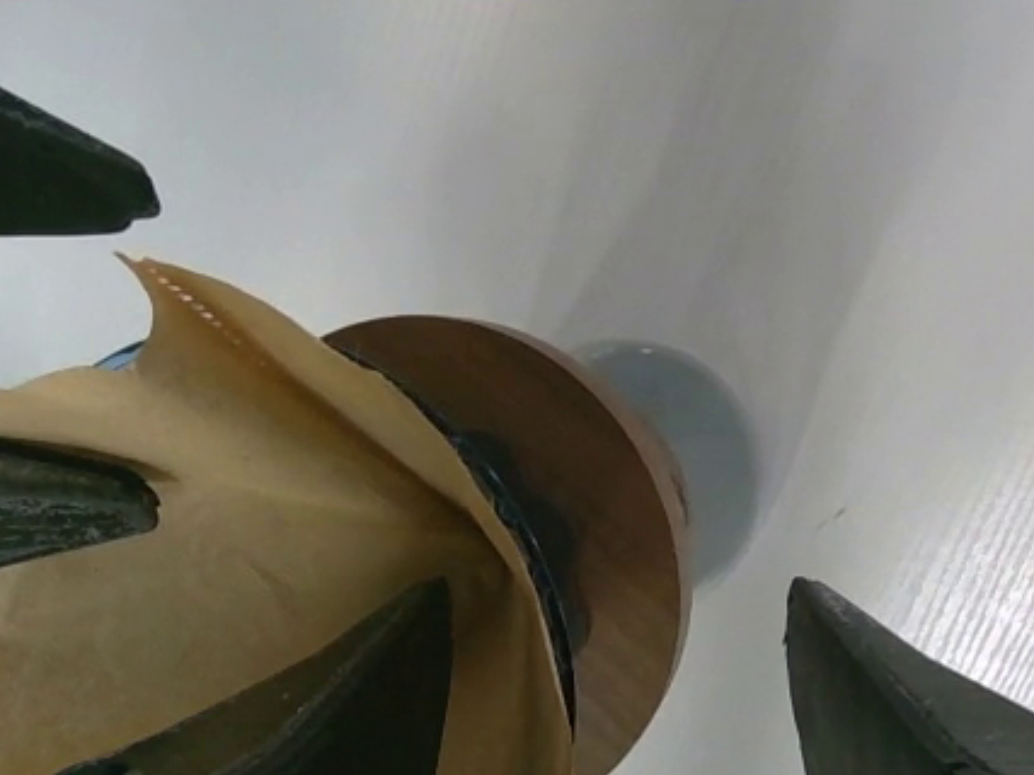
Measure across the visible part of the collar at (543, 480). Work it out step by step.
Real span ≈ 7.7 cm
Edge pixels: (458, 320), (661, 701)
Span in pixels = √((661 - 458)² + (701 - 320)²) = 432 px
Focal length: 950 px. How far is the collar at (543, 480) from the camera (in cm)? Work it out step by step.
Depth = focal length · real span / span in pixels = 950 · 7.7 / 432 = 16.9 cm
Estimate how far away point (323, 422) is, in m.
0.122
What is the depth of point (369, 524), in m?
0.128
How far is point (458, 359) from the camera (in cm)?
17.0
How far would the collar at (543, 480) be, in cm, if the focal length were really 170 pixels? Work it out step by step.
Depth = focal length · real span / span in pixels = 170 · 7.7 / 432 = 3.0 cm
